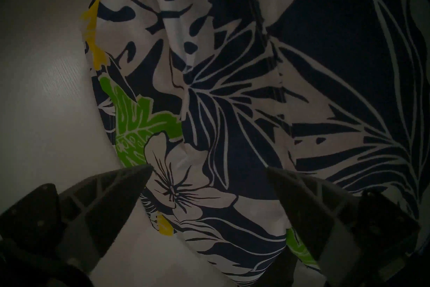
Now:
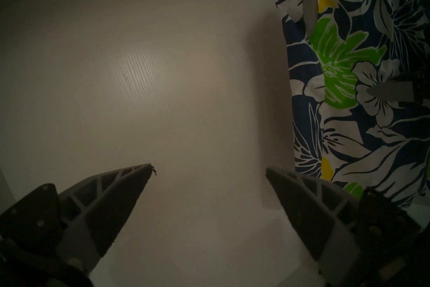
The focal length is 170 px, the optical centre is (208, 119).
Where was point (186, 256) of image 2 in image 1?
out of view
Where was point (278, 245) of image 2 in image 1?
[185, 284]
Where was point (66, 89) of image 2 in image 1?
out of view
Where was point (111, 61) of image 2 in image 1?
out of view
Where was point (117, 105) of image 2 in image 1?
out of view
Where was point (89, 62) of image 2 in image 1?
out of view
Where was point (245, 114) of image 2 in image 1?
hidden
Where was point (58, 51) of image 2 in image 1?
out of view
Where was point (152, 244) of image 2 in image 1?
out of view
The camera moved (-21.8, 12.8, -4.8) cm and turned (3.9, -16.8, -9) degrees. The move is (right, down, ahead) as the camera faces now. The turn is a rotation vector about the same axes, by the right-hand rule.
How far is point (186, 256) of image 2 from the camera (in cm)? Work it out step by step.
In image 1: out of view, so can't triangulate
Estimated depth ~ 32.7 cm
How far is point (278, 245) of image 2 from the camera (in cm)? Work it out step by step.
In image 1: (185, 284)
Lens distortion: too large to triangulate
Estimated depth ~ 42.6 cm
